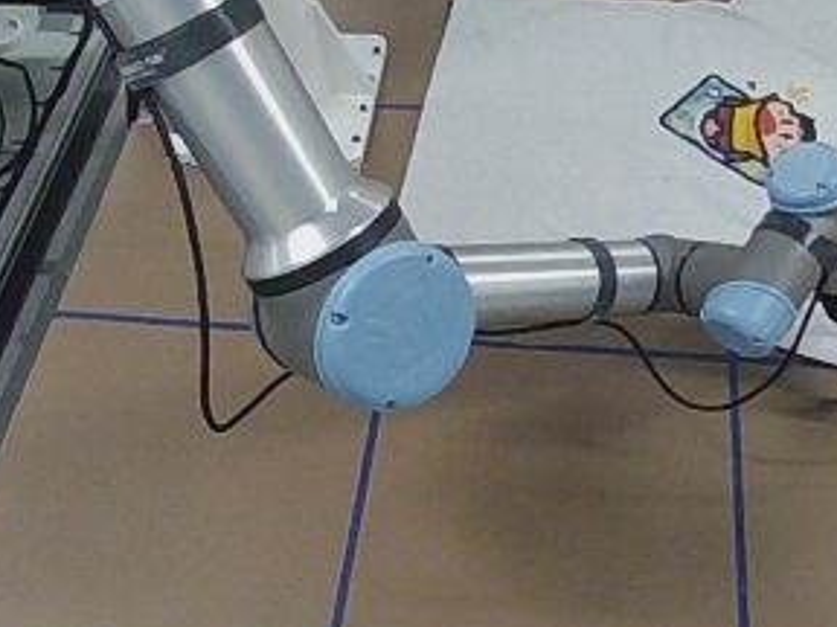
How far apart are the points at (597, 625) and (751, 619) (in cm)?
15.2
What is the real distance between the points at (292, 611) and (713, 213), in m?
0.712
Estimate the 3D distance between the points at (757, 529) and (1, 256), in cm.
187.3
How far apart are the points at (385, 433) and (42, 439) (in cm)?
37.5
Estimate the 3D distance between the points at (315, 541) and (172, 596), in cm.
14.8
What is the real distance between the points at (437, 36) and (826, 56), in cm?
56.6
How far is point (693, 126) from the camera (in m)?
1.461
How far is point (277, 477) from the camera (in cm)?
115.0
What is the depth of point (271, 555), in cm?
109.5
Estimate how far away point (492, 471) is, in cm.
115.1
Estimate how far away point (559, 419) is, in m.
1.193
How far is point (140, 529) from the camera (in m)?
1.115
